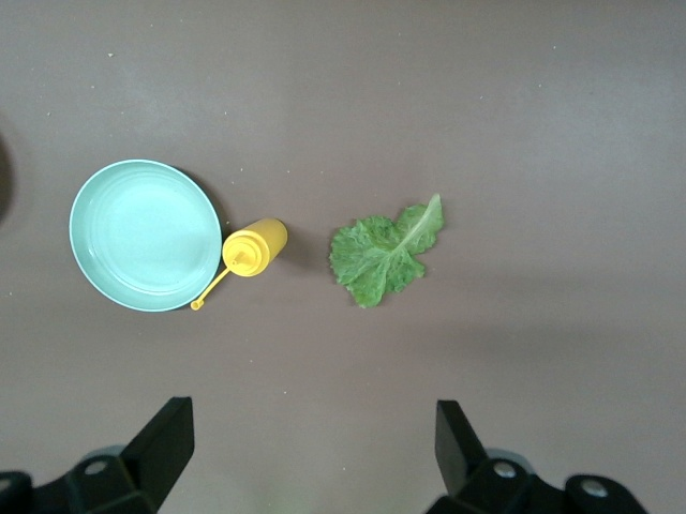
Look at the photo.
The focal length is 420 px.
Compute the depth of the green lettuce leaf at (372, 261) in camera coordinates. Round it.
About 54 centimetres from the camera.

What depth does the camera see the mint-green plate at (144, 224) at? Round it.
55 centimetres.

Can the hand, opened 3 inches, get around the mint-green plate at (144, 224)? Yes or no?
No

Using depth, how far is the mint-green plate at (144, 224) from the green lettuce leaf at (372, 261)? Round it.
roughly 31 centimetres

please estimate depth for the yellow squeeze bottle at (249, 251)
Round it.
About 40 centimetres from the camera.

